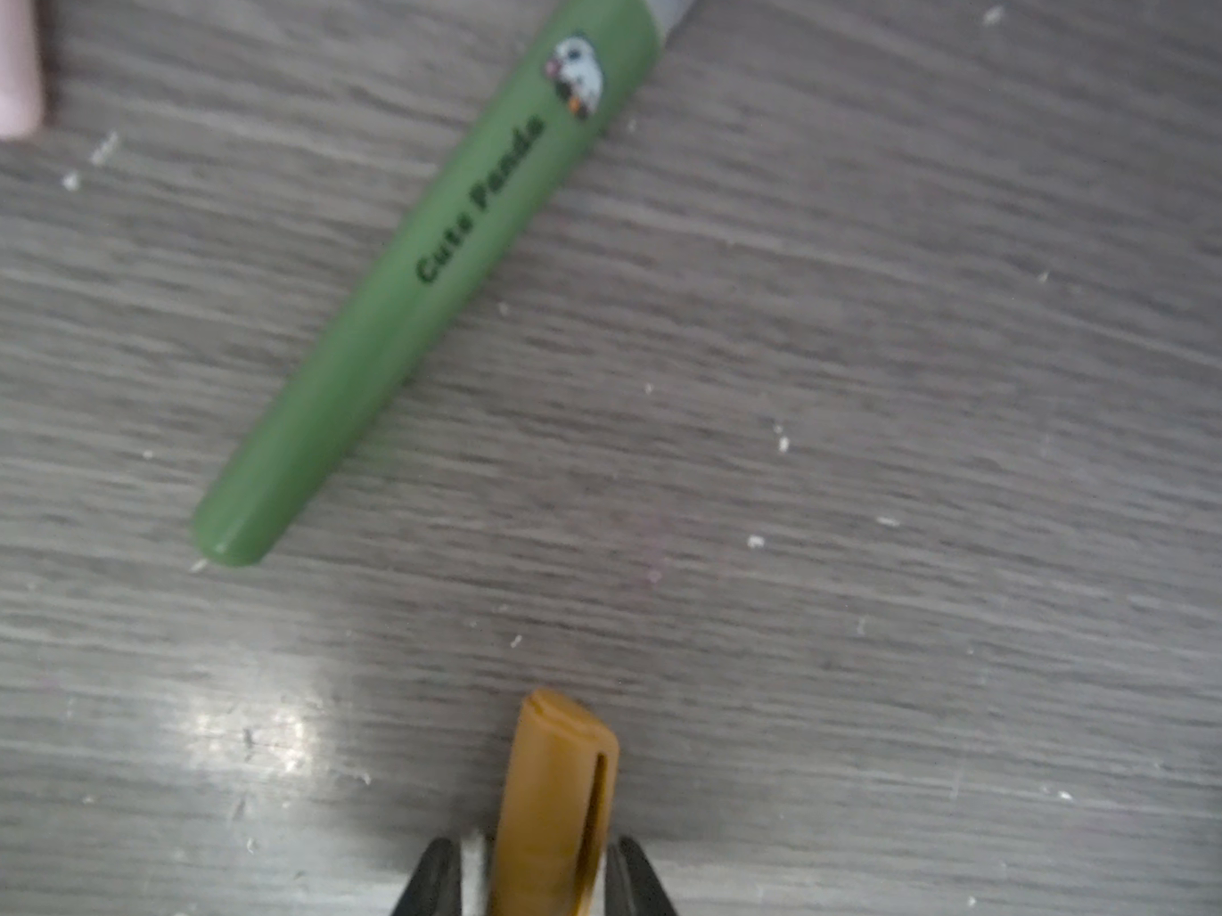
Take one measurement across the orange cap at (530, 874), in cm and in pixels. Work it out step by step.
True span ≈ 1.6 cm
Edge pixels: (492, 868), (593, 886)
Apparent span = √((593 − 492)² + (886 − 868)²) = 103 px
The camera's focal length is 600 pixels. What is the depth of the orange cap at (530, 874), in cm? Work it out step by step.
Distance from the camera = focal length × true span ÷ apparent span = 600 × 1.6 ÷ 103 = 9.3 cm
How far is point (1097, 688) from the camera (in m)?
0.10
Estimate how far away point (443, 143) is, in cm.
7.6
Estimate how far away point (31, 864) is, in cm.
9.2
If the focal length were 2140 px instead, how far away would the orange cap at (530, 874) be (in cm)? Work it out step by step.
Distance from the camera = focal length × true span ÷ apparent span = 2140 × 1.6 ÷ 103 = 33.2 cm
